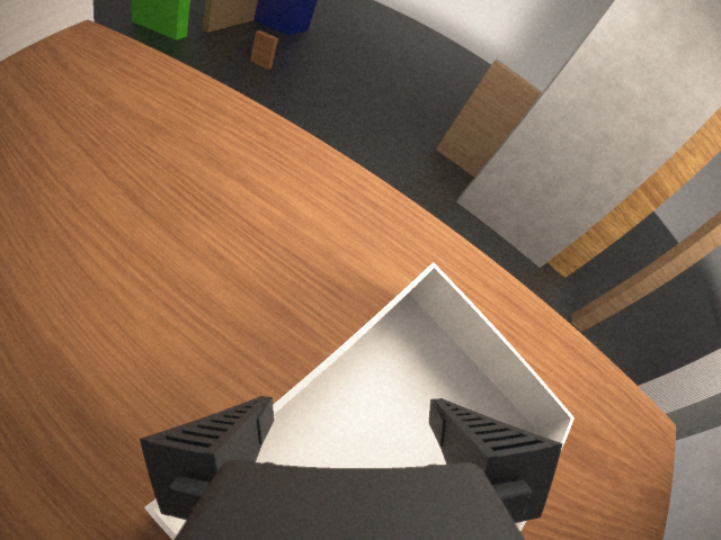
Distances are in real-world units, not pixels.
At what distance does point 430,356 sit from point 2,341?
29.9 centimetres

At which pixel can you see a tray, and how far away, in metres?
(400, 385), 0.209 metres

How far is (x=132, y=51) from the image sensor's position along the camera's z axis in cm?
30.0

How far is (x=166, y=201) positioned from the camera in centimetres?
21.9

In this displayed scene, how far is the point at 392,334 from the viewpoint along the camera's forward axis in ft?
0.741

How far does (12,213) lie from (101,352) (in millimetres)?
155

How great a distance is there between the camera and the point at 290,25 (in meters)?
1.964

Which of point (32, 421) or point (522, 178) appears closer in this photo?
point (32, 421)

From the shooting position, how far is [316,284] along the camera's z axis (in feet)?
0.752

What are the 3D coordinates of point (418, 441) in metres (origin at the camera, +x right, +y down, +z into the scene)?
(0.037, 0.109, 0.192)

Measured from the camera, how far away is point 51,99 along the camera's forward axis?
0.222 m

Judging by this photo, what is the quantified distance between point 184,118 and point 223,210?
0.125 metres

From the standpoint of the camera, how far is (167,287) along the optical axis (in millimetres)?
190

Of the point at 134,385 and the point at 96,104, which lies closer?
the point at 134,385

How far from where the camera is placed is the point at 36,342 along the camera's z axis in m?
0.136

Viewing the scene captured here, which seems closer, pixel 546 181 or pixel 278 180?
pixel 278 180

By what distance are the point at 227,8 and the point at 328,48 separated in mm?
818

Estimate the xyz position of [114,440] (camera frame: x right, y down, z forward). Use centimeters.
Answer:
(-13.6, 9.4, 13.3)
